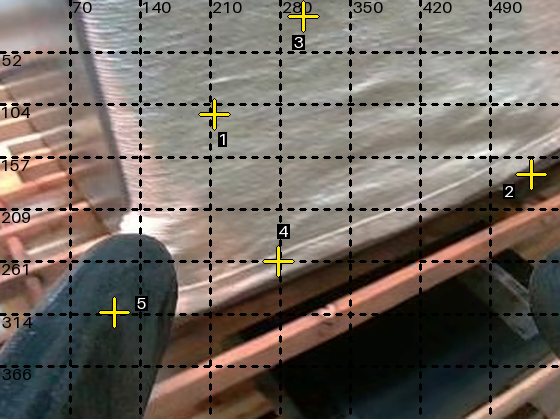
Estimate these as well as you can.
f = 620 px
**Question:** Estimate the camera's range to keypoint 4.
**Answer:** Approx. 28.4 cm.

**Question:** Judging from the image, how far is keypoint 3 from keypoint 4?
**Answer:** Approx. 10.9 cm.

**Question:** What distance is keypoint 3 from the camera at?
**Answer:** Approx. 23.5 cm.

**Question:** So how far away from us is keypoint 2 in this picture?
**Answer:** Approx. 36.1 cm.

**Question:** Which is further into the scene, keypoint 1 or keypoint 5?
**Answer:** Keypoint 1.

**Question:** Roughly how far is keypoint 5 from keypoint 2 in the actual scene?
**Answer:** Approx. 33.2 cm.

